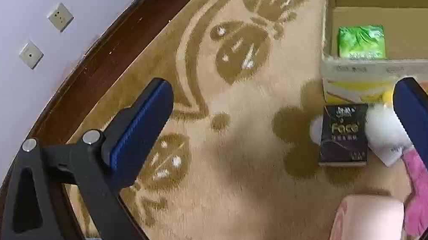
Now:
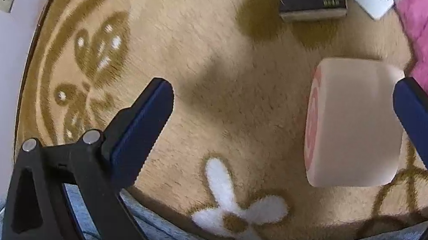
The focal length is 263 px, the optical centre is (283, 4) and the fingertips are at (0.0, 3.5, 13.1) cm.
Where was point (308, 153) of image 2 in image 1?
out of view
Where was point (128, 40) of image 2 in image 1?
[188, 162]
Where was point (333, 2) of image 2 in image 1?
[358, 157]
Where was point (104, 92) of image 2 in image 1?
[159, 196]
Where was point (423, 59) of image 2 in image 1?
[418, 193]
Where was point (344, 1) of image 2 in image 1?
[366, 157]
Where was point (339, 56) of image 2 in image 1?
[360, 193]
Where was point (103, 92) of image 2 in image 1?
[158, 196]
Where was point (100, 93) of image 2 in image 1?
[154, 196]
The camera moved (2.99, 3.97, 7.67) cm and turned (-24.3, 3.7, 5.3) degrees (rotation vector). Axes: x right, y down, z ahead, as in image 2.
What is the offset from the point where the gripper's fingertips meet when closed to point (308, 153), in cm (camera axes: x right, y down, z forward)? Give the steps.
In image 1: out of view, so can't triangulate
Depth ≈ 14.0 cm
Right of the camera ≈ 1.5 cm
Down from the camera ≈ 9.0 cm
From the fingertips = (right, down, depth) − fingertips = (1.5, 9.0, 14.0) − (0.0, 3.5, 13.1) = (1.5, 5.5, 0.9) cm
Between the fingers? no
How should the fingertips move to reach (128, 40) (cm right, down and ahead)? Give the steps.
In image 1: (188, 162)
Lens distortion: too large to triangulate
Depth ≈ 20.4 cm
Right of the camera ≈ -13.9 cm
Down from the camera ≈ 3.2 cm
From the fingertips = (right, down, depth) − fingertips = (-13.9, 3.2, 20.4) − (0.0, 3.5, 13.1) = (-13.9, -0.3, 7.3) cm
Between the fingers? no
